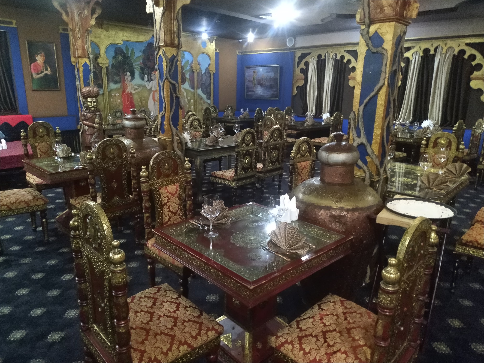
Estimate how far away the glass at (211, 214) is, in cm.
185.8
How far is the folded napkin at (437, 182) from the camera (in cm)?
274.0
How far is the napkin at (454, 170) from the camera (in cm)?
316.5
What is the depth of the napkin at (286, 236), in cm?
165.9
